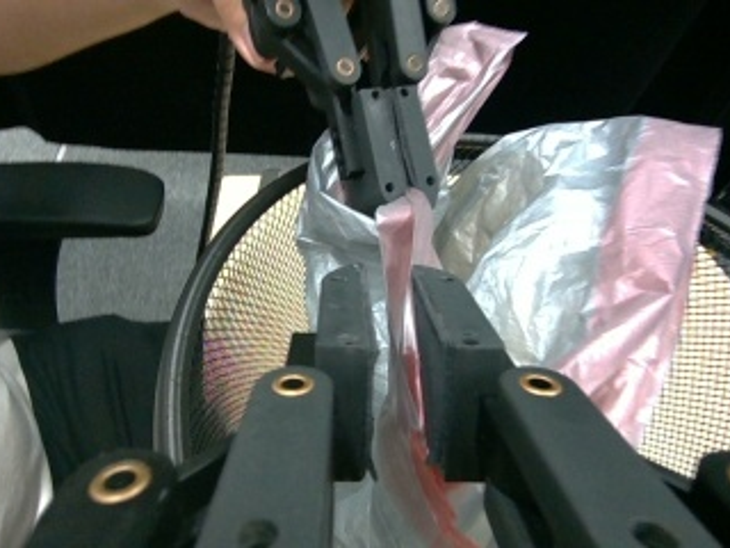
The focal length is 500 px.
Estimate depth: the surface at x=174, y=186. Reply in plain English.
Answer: The camera is 1.50 metres from the surface at x=174, y=186.
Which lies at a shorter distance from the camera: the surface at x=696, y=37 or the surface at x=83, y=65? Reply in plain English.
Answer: The closer one is the surface at x=83, y=65.
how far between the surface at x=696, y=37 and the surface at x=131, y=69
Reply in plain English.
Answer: I'd say 1.58 metres.
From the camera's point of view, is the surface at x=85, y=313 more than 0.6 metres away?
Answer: Yes.
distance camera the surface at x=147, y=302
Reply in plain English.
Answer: That's 1.23 metres.
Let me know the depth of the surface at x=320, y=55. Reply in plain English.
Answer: Approximately 0.14 metres.
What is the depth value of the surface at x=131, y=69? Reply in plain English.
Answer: Looks like 1.26 metres.
